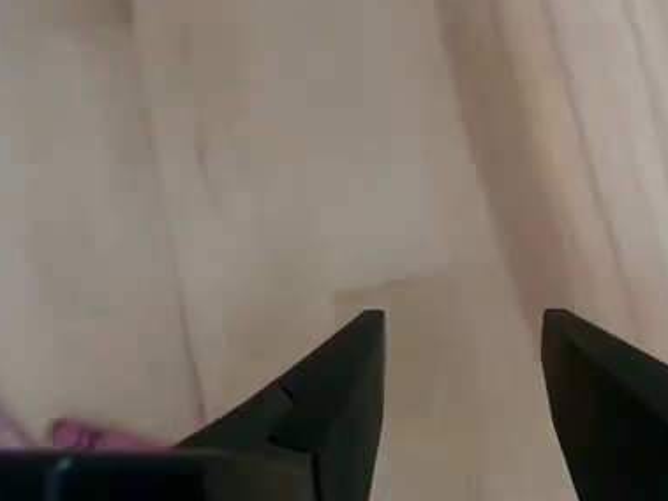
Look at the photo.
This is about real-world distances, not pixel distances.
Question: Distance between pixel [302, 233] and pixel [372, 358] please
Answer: 4.7in.

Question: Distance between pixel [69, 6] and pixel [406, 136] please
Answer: 4.8in.

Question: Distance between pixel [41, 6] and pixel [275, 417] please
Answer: 7.4in.

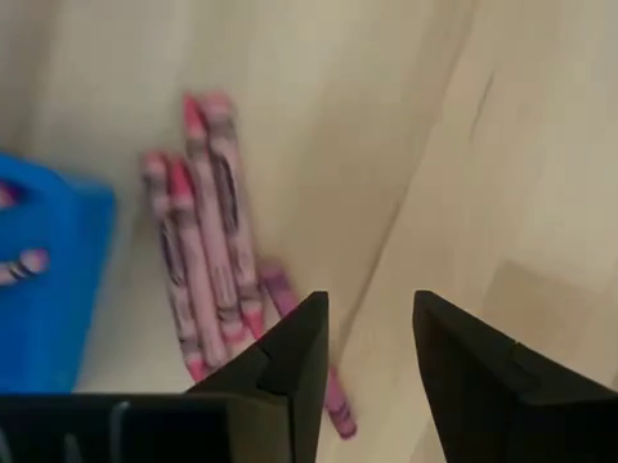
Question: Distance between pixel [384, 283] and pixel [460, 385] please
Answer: 3.5in.

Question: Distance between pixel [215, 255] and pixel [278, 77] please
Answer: 2.6in.

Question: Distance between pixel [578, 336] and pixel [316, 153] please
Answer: 5.2in.

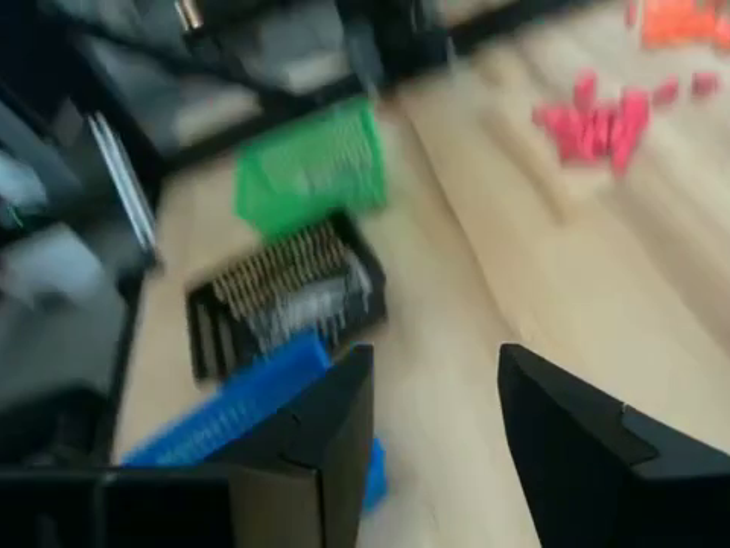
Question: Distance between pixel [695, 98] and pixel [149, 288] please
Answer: 22.4in.

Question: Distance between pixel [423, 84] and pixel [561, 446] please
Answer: 23.7in.

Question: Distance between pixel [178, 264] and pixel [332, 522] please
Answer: 20.8in.

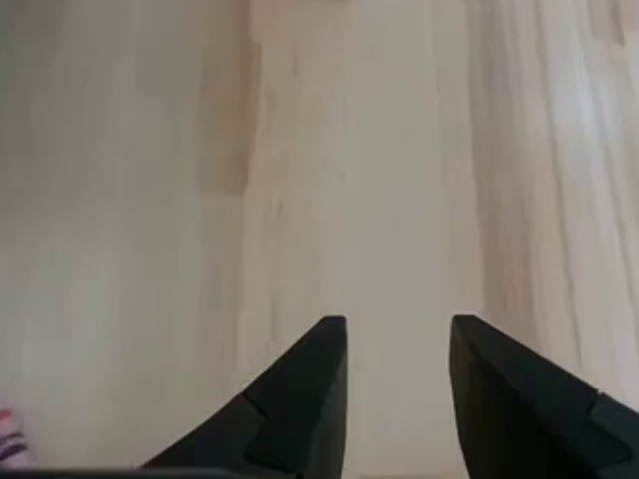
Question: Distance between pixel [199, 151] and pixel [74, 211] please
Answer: 2.1in.

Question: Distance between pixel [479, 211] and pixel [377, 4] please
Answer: 4.4in.

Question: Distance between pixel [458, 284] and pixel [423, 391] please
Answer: 2.0in.

